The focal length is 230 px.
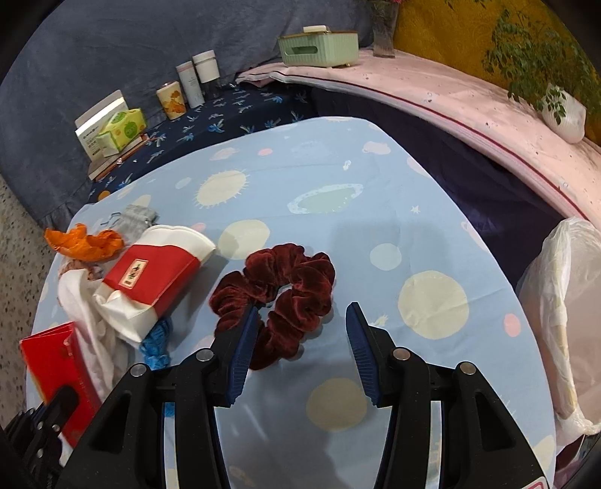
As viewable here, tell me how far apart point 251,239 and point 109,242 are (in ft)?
0.51

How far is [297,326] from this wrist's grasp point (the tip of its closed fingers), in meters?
0.008

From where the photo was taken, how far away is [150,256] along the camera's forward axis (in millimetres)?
150

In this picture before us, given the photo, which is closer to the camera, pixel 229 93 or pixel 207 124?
pixel 207 124

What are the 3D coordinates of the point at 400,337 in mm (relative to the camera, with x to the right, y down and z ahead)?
(62, 53, 131)

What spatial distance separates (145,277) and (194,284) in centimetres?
4.6

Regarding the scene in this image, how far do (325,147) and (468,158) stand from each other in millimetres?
336

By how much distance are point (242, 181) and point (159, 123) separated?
0.74 metres

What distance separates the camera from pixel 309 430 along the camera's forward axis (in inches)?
4.16

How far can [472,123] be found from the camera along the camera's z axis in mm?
231

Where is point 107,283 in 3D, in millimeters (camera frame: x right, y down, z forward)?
(-147, 23, 129)

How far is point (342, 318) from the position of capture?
0.14 m

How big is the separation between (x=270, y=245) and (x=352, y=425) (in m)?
0.15

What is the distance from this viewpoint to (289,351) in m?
0.12

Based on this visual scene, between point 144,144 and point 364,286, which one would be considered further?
point 144,144

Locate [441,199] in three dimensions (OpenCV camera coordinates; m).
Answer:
(0.137, -0.053, 0.196)

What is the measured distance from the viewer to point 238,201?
0.754 ft

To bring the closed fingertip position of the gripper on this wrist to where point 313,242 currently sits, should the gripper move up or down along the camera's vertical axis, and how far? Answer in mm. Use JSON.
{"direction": "up", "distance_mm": 45}

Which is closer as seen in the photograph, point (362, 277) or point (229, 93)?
point (362, 277)

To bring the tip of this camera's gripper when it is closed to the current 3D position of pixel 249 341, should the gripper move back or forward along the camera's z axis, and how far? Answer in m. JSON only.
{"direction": "back", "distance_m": 0.032}

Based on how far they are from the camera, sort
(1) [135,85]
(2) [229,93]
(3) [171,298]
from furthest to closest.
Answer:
(2) [229,93] → (1) [135,85] → (3) [171,298]

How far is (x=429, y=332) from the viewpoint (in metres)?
0.13

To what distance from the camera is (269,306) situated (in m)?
0.15

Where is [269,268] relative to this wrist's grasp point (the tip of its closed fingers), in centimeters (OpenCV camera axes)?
(-2.2, -2.7, 1.8)

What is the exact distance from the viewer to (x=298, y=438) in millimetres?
103

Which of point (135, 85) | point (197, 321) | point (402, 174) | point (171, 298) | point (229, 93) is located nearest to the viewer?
point (171, 298)

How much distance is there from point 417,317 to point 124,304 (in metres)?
0.18
